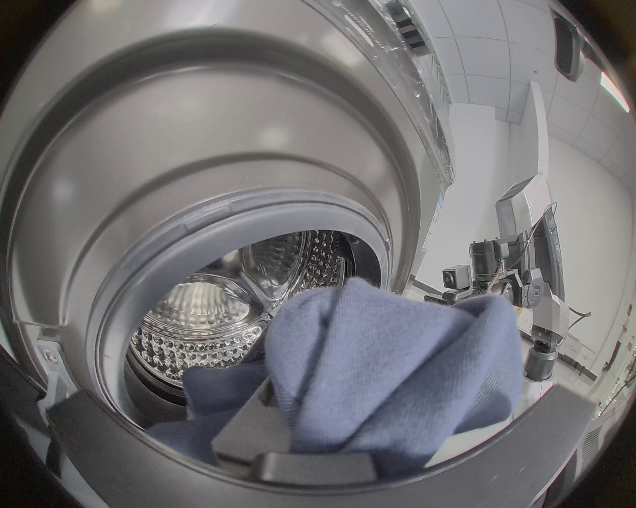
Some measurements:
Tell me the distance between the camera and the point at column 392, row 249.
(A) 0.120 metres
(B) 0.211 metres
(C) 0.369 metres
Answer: (B) 0.211 metres
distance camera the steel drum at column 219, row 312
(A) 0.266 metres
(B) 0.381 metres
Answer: (B) 0.381 metres
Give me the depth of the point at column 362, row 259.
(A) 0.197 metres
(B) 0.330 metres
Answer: (A) 0.197 metres
